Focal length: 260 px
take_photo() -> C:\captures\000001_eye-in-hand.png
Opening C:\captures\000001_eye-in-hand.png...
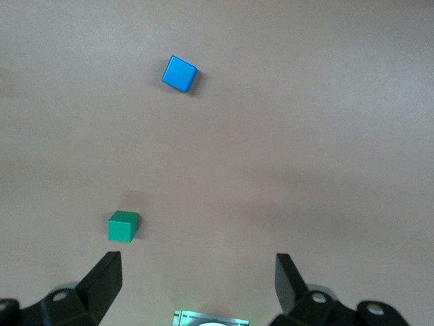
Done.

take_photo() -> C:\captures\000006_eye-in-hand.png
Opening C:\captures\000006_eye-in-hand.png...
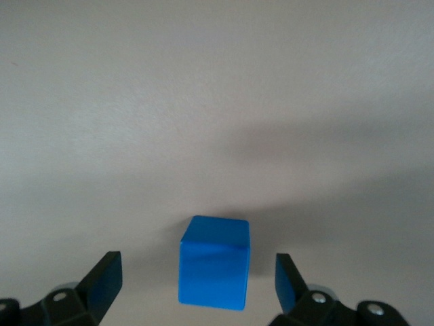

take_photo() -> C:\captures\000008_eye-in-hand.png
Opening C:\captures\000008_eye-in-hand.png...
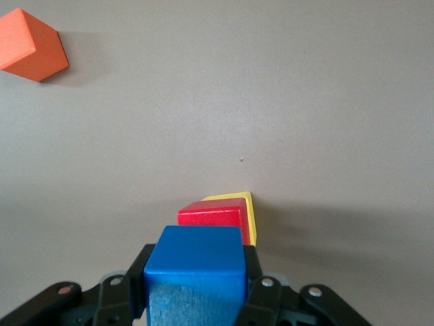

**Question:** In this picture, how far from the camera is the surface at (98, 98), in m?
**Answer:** 0.318 m

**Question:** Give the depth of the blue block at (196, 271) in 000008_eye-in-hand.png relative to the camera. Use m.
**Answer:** 0.126 m

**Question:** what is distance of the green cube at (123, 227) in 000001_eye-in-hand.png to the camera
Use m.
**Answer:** 0.555 m

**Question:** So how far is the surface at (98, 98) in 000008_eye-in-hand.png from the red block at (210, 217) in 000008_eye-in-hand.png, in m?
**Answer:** 0.223 m

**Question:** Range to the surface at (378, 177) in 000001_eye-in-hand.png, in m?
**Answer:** 0.578 m

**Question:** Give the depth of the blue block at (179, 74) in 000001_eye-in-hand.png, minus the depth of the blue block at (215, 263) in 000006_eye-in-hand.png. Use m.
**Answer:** 0.293 m

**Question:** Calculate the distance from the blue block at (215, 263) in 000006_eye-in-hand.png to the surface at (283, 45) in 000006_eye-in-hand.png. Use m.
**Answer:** 0.169 m

